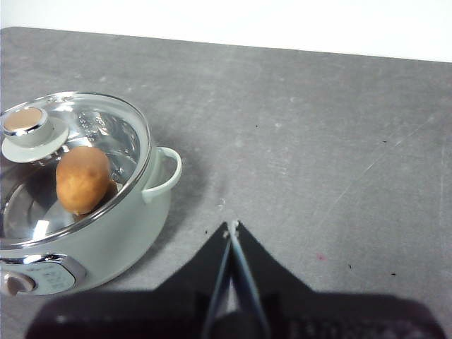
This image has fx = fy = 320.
<question>How long is the potato at pixel (83, 167) in mm? No need to be exact. Use a full sentence.</question>
<answer>In the real world, the longest dimension of the potato at pixel (83, 167) is about 87 mm.</answer>
<question>The pot at pixel (55, 251) and the lid at pixel (43, 127): distance in mm? No need to be exact. Use a full sentence.</question>
<answer>In the real scene, the pot at pixel (55, 251) and the lid at pixel (43, 127) are separated by 126 mm, point to point.</answer>
